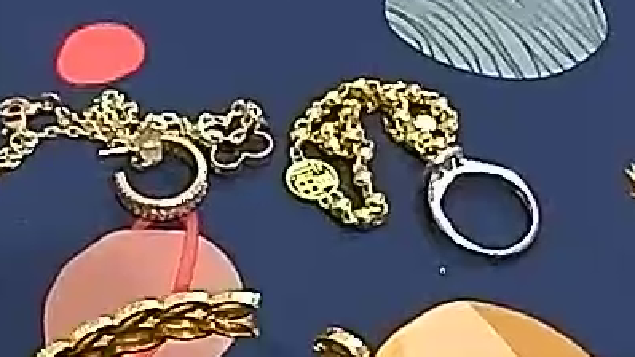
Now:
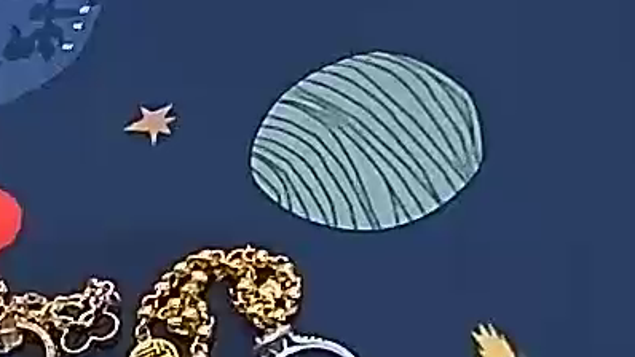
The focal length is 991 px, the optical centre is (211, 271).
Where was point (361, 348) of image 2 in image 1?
[527, 175]
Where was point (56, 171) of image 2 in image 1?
[177, 9]
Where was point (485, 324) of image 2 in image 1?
out of view
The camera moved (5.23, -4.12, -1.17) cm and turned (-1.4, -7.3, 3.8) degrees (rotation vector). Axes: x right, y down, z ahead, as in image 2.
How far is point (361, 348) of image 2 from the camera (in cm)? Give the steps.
In image 1: (527, 175)
Lens distortion: too large to triangulate
Depth by eye: about 18.3 cm
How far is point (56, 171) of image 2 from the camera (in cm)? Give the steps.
In image 1: (177, 9)
Lens distortion: small
Without the rotation = (177, 9) rotated by (1.4, 7.3, -3.8) degrees = (285, -19)
Disparity in x = 285 - 56 = 229 px
Pixels from centre = 285 - 211 = 74 px
Depth = (focal length * move right - pixels from centre * move ahead) / disparity = (991 * 5.23 - 74 * (-1.17)) / 229 = (5182.93 - (-86.58)) / 229 = 5269.51 / 229 = 23.0 cm
